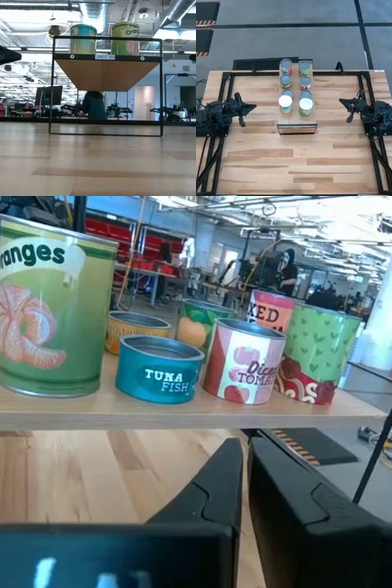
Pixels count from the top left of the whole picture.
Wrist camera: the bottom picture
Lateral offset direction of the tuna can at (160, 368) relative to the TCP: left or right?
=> Hmm, left.
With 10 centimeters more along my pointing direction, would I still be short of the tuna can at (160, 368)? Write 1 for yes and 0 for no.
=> 1
